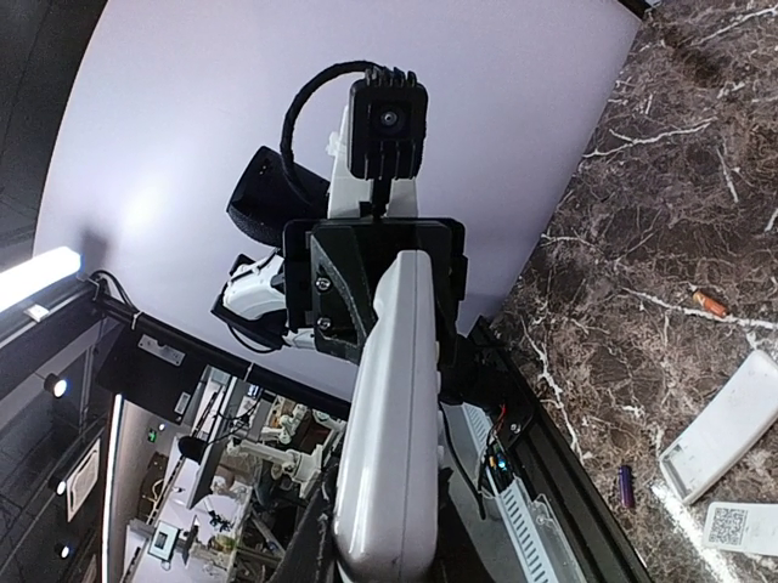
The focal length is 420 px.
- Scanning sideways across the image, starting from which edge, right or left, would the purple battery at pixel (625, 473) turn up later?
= left
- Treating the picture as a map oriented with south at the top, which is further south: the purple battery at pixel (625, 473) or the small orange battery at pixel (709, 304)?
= the small orange battery
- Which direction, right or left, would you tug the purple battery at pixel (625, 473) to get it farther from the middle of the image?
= right
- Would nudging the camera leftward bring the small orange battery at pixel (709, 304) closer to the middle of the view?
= no
